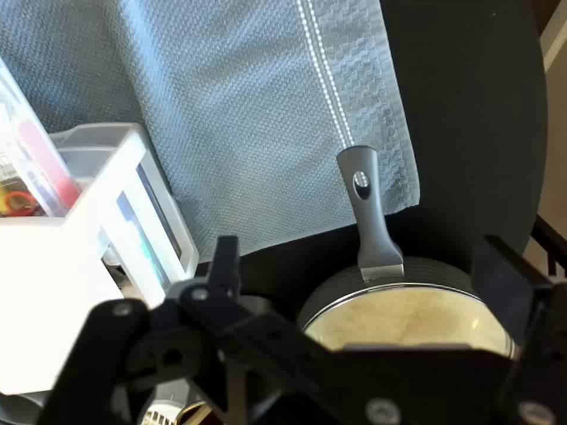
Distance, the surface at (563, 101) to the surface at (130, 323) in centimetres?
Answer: 101.3 cm
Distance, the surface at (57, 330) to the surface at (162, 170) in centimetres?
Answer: 19.2 cm
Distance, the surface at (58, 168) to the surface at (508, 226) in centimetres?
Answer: 48.0 cm
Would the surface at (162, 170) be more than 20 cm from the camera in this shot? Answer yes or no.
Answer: yes
